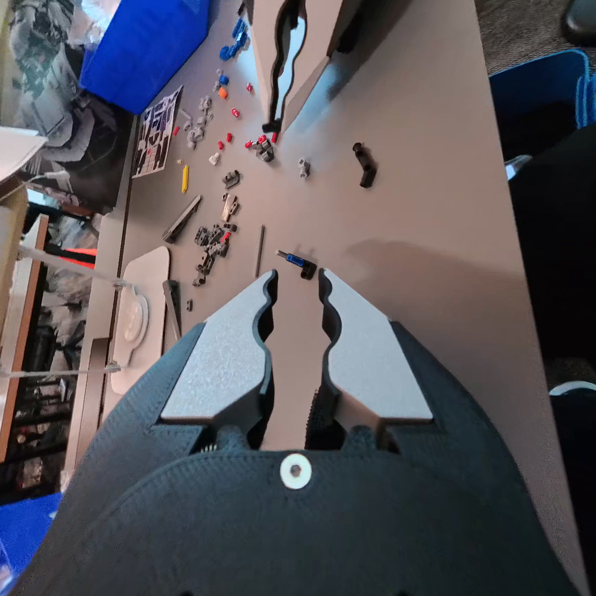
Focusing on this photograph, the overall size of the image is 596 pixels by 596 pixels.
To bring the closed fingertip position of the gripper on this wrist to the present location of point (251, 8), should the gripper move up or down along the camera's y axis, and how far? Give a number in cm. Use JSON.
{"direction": "up", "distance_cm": 19.5}

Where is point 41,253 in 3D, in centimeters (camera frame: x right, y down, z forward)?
(-32.1, -5.5, 31.2)

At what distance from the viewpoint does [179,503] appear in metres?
0.045

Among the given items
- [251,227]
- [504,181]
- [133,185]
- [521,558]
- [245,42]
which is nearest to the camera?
[521,558]

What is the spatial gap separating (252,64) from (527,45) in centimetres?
104.3

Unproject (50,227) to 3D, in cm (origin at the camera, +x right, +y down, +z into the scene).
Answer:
(-484.3, -138.8, 489.2)

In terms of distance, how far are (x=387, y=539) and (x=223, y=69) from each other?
505 mm

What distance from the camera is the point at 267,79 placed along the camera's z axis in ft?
0.668

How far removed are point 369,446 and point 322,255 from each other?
0.172m

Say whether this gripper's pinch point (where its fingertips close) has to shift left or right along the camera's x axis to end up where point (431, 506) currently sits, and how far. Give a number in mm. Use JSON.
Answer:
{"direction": "right", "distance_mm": 24}

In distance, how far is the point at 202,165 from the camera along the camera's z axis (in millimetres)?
358

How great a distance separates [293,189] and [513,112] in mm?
776

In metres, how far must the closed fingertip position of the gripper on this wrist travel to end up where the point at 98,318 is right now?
0.575

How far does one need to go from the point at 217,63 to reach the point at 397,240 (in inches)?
16.38

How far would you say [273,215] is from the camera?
0.255 metres

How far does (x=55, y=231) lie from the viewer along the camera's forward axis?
15.584 ft

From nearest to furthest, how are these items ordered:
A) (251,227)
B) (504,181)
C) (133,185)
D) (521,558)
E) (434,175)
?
(521,558), (504,181), (434,175), (251,227), (133,185)

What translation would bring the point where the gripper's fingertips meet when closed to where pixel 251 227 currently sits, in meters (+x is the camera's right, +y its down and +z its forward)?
(-0.051, -0.062, 0.122)

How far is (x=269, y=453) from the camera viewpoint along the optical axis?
0.170 ft

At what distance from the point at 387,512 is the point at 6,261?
1.334 ft

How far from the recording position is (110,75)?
46.8 centimetres

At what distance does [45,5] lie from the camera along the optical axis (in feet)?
1.520

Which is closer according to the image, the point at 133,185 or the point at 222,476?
the point at 222,476

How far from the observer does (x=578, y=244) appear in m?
0.150

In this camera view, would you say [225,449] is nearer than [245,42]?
Yes

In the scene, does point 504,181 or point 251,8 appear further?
point 251,8

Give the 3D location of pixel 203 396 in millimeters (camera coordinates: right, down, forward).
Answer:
(-25, 27, 68)
